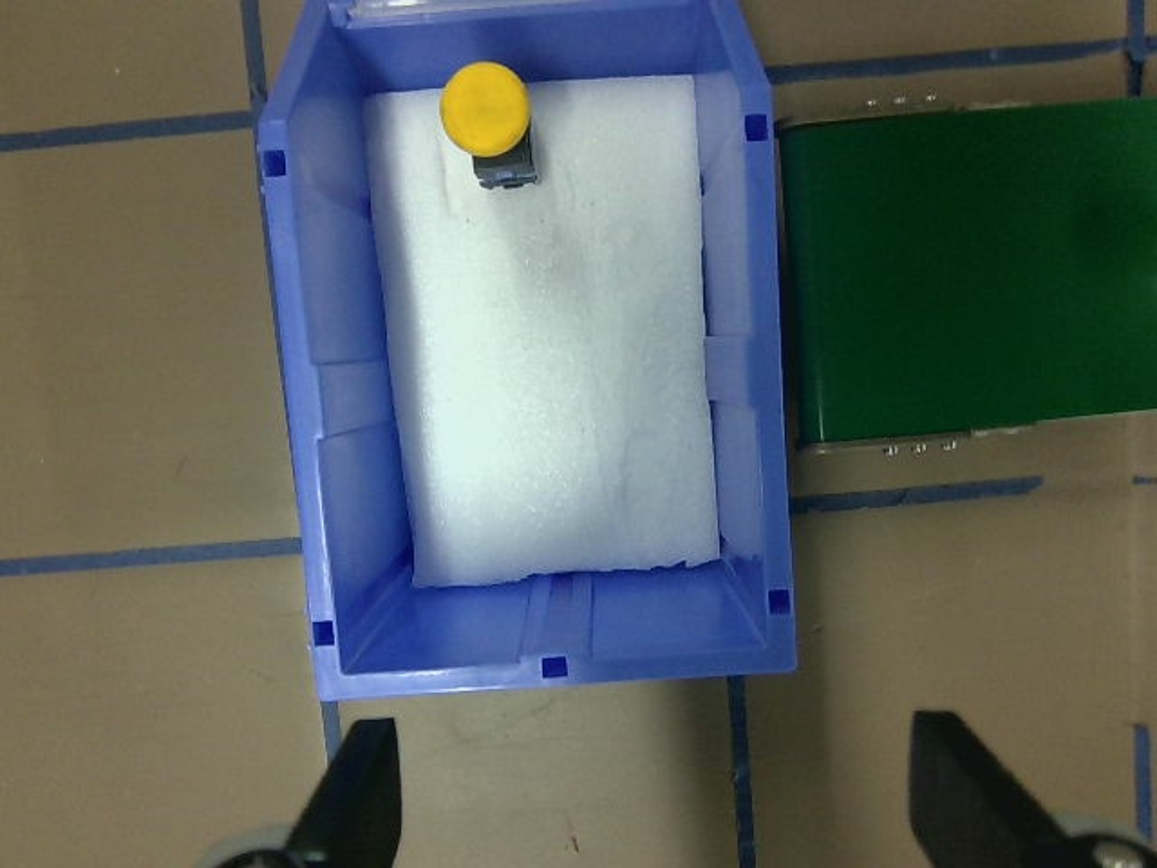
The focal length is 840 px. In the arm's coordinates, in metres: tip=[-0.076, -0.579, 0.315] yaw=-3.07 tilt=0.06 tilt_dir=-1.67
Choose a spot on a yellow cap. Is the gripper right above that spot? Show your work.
Yellow cap: pixel (483, 98)
Going straight down, the gripper lands at: (607, 514)
Offset right in the picture ≈ -0.050 m
Offset up in the picture ≈ 0.189 m
Picture right, in the arm's axes = (cos(yaw), sin(yaw)) = (cos(-3.07), sin(-3.07)) = (-0.997, -0.072)
Picture up, in the arm's axes = (-sin(yaw), cos(yaw)) = (0.072, -0.997)
Move = offset right × picture right + offset up × picture up = -0.050 × (-0.997, -0.072) + 0.189 × (0.072, -0.997) = (0.063, -0.185) m
Target = tip + move = (-0.076, -0.579) + (0.063, -0.185) = (-0.013, -0.764) m
Distance to move = √(0.063² + (-0.185)²) = 0.195 m
Lined up (within 0.02 m)? 0.195 ≥ 0.02, so no
